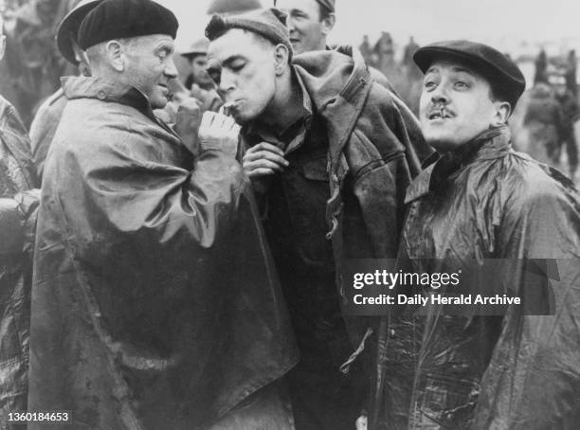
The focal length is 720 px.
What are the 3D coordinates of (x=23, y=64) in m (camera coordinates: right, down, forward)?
(-1.99, -1.12, 5.40)

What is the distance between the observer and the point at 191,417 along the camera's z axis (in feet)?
8.33

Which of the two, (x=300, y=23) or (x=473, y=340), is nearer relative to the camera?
(x=473, y=340)

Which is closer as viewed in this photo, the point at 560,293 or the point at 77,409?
the point at 560,293

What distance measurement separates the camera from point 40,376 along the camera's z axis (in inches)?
99.0

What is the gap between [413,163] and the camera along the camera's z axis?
316 centimetres

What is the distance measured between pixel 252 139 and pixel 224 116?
384mm

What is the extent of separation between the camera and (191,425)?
2.54 metres

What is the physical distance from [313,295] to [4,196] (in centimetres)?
134

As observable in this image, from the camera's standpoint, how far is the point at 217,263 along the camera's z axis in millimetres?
2506

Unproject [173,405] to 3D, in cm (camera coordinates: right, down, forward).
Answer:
(-40, 66, 250)

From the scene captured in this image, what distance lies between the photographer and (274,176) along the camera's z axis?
3051mm

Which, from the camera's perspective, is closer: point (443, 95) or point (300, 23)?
point (443, 95)

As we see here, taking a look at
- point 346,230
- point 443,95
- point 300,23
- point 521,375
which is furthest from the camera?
point 300,23

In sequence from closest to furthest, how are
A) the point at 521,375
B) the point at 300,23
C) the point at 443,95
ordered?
the point at 521,375
the point at 443,95
the point at 300,23

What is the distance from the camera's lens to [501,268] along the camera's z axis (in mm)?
2221

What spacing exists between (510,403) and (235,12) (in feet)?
8.59

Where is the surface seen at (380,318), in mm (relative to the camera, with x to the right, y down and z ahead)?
(350, 401, 2795)

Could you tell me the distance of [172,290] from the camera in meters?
2.48

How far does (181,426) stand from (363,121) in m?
1.40

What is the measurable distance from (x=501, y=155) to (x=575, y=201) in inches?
10.8

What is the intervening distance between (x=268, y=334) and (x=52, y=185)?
2.99ft

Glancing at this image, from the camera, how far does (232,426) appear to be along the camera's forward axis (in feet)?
8.49
